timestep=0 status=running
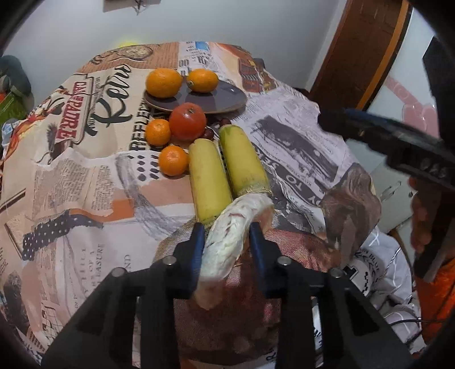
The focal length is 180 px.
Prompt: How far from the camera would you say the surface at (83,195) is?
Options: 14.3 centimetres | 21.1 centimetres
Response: 14.3 centimetres

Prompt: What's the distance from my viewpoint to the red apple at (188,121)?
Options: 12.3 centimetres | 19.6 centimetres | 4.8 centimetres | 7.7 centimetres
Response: 19.6 centimetres

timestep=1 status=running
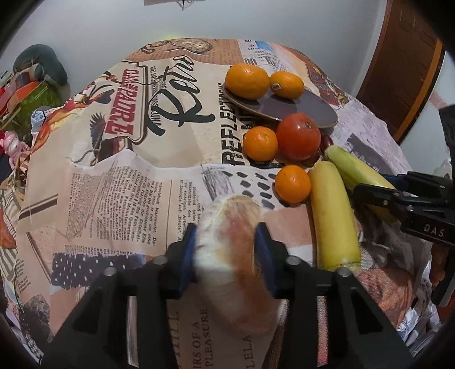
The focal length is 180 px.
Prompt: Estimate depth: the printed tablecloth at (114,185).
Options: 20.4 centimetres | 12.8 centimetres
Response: 12.8 centimetres

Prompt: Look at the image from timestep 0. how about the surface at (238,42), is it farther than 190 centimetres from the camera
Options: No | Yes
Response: No

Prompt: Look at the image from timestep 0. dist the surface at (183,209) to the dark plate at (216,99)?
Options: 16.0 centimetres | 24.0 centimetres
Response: 24.0 centimetres

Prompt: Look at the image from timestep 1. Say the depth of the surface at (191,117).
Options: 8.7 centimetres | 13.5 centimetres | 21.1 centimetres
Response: 21.1 centimetres

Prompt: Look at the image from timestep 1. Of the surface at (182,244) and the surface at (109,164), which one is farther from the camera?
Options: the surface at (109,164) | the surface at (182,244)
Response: the surface at (109,164)

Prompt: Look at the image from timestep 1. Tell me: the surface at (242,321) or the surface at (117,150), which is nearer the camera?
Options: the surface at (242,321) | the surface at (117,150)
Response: the surface at (242,321)

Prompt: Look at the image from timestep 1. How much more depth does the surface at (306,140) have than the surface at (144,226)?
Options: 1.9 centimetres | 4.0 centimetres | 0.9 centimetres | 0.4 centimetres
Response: 4.0 centimetres

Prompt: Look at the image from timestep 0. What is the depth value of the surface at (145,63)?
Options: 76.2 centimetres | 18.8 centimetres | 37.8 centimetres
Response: 37.8 centimetres

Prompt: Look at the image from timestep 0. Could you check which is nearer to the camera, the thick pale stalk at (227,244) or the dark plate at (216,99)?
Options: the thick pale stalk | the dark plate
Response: the thick pale stalk

